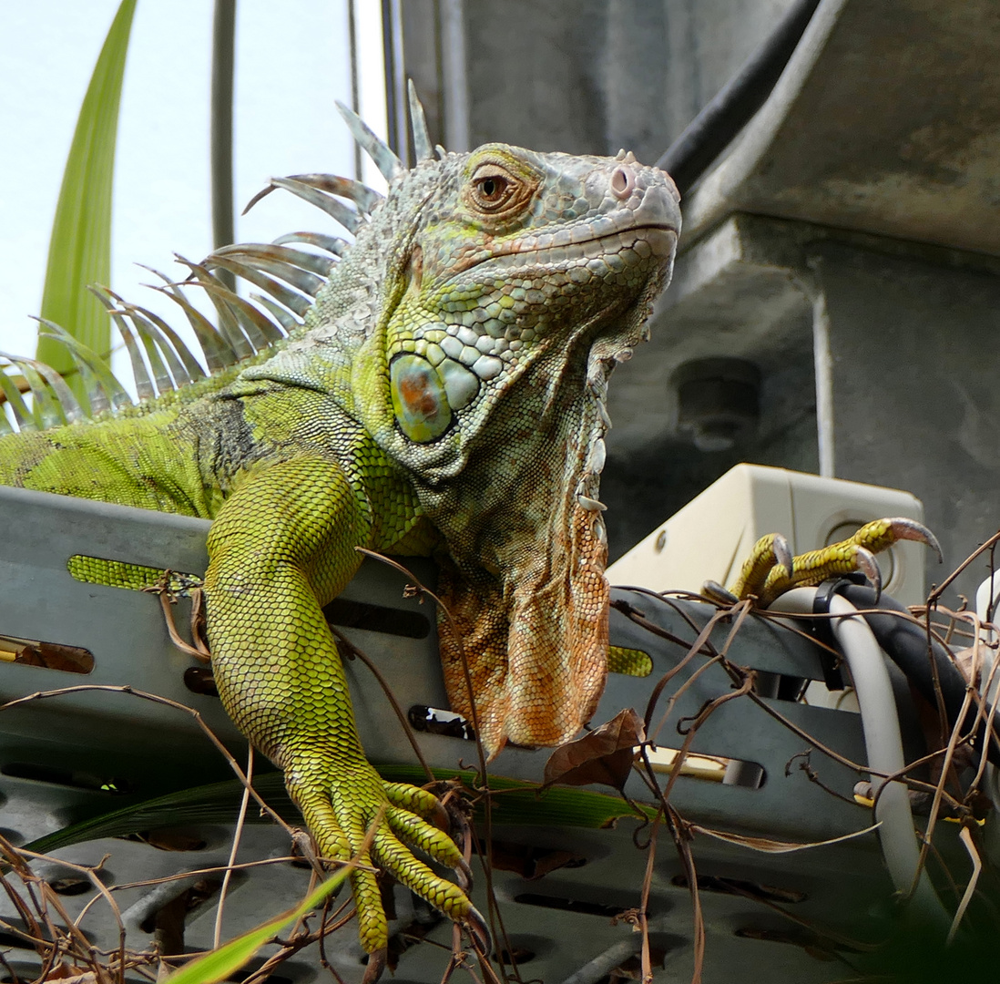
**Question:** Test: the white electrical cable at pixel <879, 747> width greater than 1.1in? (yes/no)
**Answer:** No

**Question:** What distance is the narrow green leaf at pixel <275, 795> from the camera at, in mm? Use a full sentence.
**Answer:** The narrow green leaf at pixel <275, 795> has a depth from the camera of 671mm.

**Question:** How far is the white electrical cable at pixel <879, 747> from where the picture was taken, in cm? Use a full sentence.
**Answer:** The distance between the lens and the white electrical cable at pixel <879, 747> is 69.6cm.

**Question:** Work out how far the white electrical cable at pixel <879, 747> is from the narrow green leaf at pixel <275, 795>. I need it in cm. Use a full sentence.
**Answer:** The vector from the white electrical cable at pixel <879, 747> to the narrow green leaf at pixel <275, 795> has a length of 22.2cm.

